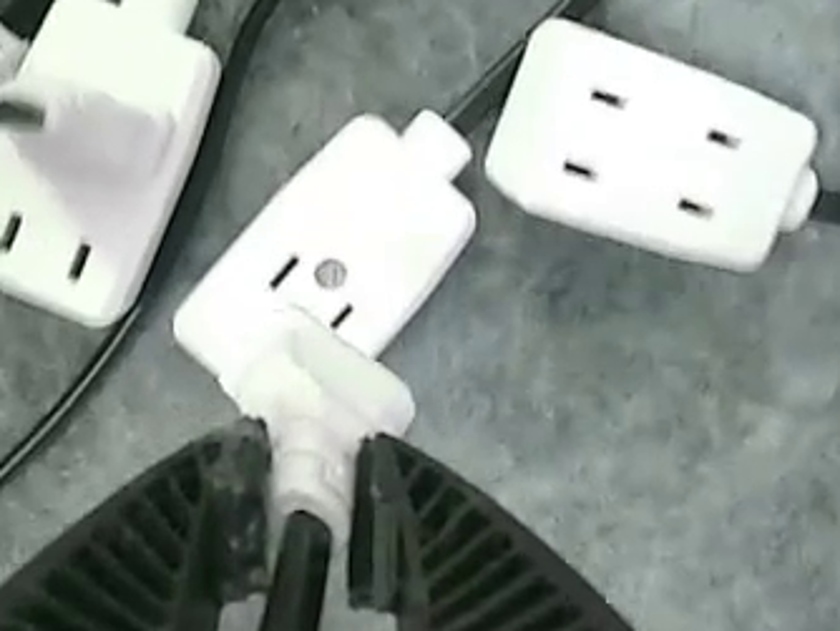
Input: To put the white plug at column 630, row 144 at the image centre by turning the camera, should the camera turn left or right?
Output: right
Input: From the middle of the image, which direction, right or left, should a sideways sweep go so that it reaches the border having never met the white plug?
Output: left
